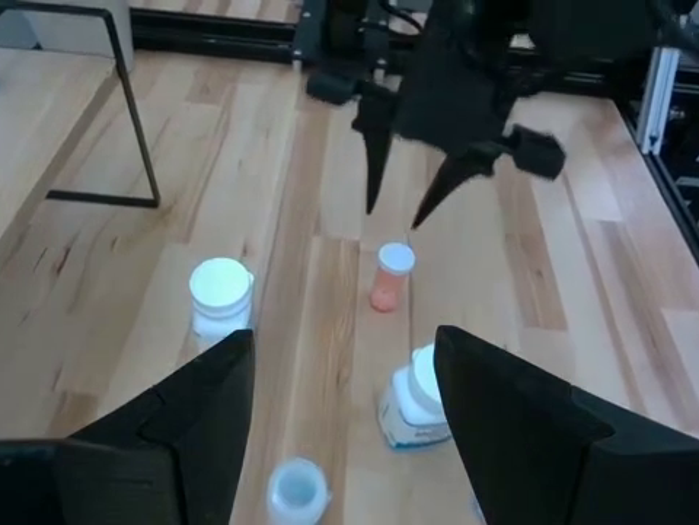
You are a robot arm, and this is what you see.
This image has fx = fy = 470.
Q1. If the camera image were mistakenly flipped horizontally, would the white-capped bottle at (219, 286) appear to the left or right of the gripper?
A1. right

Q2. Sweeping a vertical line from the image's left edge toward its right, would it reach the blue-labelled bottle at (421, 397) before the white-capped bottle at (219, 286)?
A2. no

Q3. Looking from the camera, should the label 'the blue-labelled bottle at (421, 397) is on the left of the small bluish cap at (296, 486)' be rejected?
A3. yes

